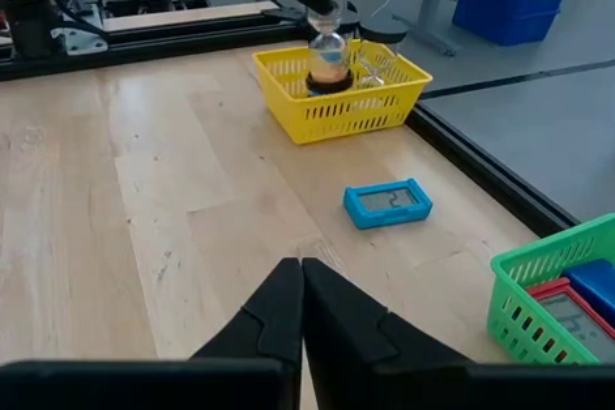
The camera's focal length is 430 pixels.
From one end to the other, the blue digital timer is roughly 6.6 cm.
